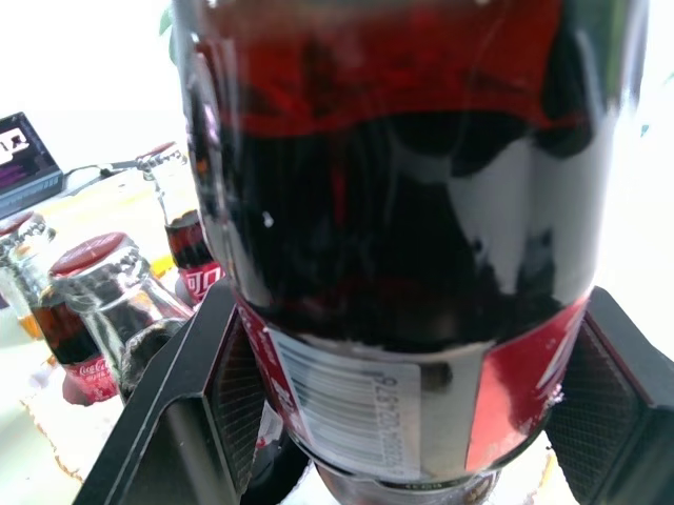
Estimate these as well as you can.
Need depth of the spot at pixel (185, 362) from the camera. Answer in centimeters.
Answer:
6.0 centimeters
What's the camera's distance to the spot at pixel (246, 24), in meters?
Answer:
0.040 meters
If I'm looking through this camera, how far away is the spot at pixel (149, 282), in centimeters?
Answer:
14.5 centimeters
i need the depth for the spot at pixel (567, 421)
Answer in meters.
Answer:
0.068 meters
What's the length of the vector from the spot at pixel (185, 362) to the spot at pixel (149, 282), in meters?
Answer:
0.096 meters
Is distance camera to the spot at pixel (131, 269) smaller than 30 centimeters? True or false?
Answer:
true
